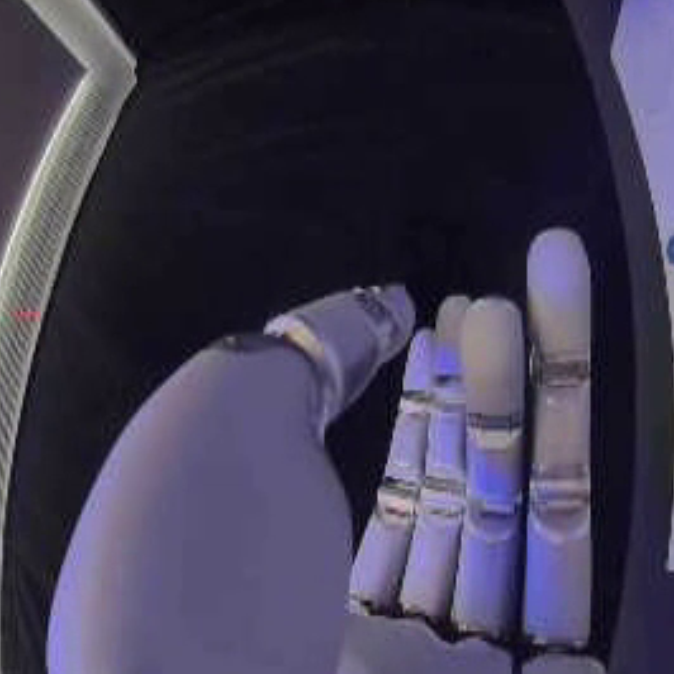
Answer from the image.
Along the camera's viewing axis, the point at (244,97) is 94.1 centimeters out.
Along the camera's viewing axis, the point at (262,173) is 81.9 centimeters out.
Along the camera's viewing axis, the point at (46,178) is 104.2 centimeters out.
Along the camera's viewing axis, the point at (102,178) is 114.0 centimeters out.
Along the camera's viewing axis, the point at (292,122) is 83.8 centimeters out.
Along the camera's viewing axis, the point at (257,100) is 91.7 centimeters out.
